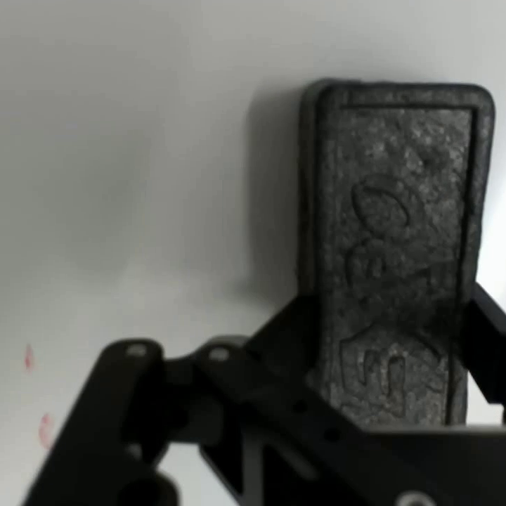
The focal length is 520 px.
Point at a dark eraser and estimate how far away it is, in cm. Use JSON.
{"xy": [396, 138], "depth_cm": 13.6}
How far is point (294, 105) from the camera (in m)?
0.16
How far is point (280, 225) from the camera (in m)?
0.18
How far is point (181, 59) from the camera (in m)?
0.15
